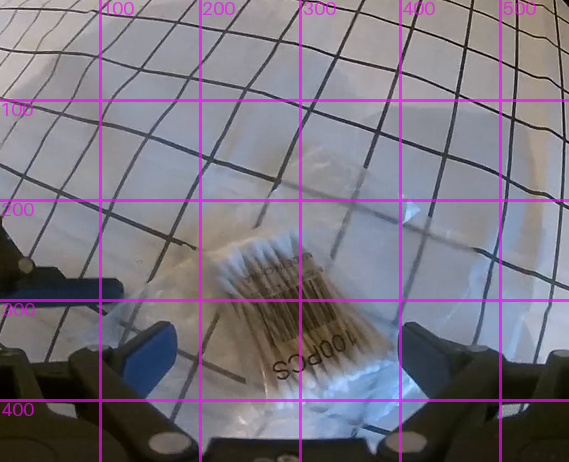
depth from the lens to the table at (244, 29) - 22.7 cm
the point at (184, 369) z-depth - 16.1 cm
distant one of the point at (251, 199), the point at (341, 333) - the point at (251, 199)
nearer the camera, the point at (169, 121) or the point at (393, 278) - the point at (393, 278)
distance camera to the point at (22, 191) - 19.7 cm
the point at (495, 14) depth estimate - 22.9 cm
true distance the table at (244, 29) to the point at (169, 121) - 7.9 cm
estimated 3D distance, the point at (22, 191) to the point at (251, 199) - 13.9 cm
